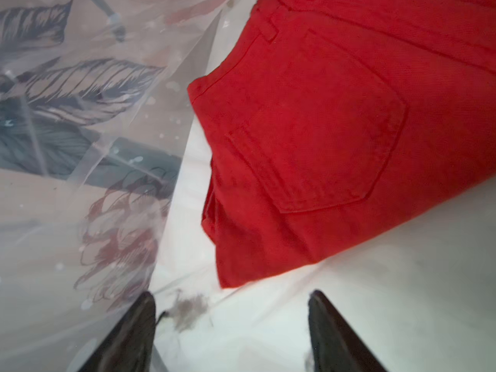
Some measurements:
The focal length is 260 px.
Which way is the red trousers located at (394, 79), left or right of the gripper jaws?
Pretty sure it's right.
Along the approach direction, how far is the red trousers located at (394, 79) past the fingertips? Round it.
Estimated 5 in.
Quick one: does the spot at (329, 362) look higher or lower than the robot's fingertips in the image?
The spot at (329, 362) is lower in the image.
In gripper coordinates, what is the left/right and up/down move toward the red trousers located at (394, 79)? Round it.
Shift 5 in to the right and 2 in up.
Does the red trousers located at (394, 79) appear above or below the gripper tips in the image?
In the image, the red trousers located at (394, 79) is above the gripper tips.
